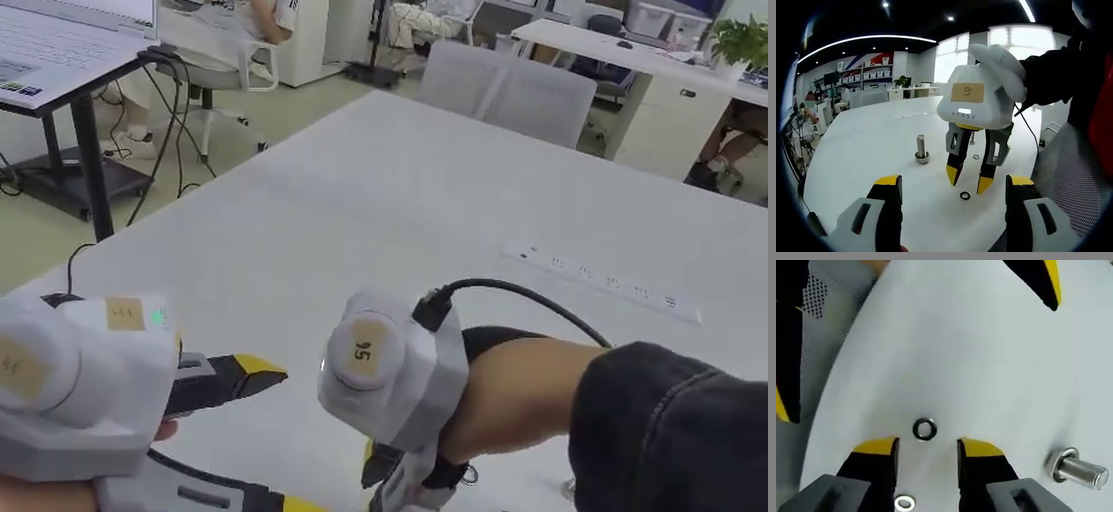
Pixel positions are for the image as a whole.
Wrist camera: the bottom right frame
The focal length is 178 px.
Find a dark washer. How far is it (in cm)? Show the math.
Pixel: (923, 428)
Edge pixels: (912, 429), (937, 429)
Span in the image = 937 - 912 = 25 px
Physical span: about 2.0 cm
Distance = focal length * physical span / span in the image = 178 * 2.0 / 25 = 14.2 cm
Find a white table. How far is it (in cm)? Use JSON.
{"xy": [982, 350], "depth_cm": 14.9}
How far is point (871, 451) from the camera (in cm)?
8.4
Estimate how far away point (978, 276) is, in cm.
16.7
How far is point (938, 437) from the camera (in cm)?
13.5
